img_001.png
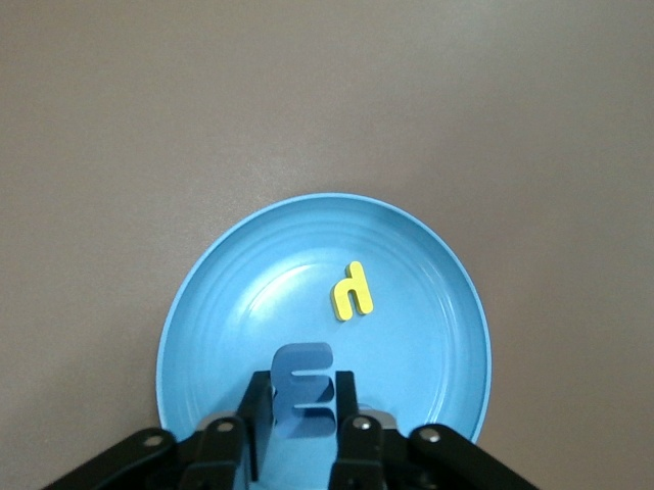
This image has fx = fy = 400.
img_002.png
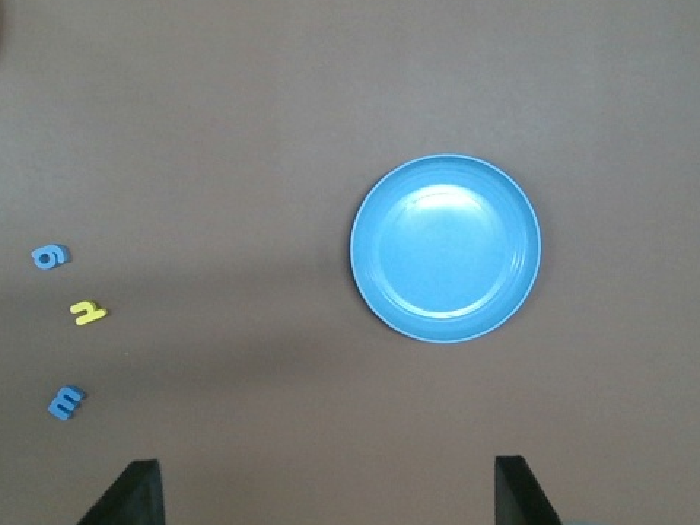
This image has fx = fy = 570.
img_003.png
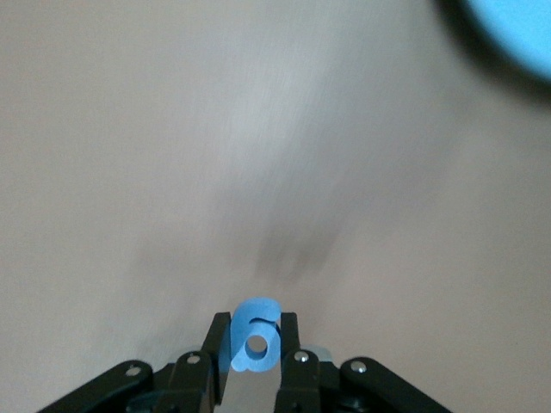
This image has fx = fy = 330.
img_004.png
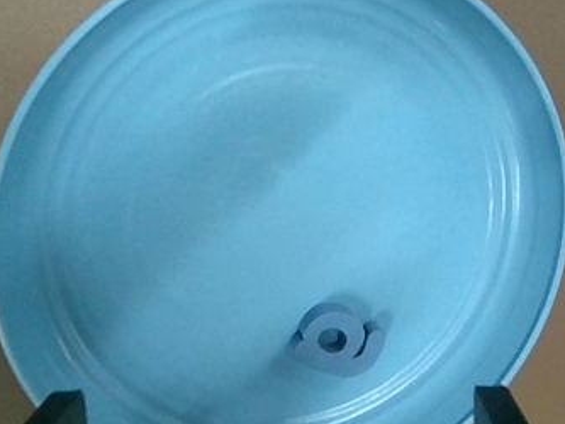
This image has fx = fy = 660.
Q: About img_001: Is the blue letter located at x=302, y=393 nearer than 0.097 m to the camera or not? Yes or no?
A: No
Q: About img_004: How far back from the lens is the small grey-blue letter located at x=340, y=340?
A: It's about 0.248 m away.
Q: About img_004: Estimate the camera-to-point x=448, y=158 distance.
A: Close to 0.239 m.
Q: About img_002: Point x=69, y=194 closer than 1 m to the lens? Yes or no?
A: Yes
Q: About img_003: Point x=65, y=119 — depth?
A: Maybe 0.196 m.
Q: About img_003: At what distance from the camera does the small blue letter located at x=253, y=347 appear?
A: About 0.159 m from the camera.
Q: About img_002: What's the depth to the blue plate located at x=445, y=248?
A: Roughly 0.599 m from the viewpoint.
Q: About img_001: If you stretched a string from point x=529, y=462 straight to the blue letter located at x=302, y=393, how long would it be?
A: My estimate is 0.223 m.
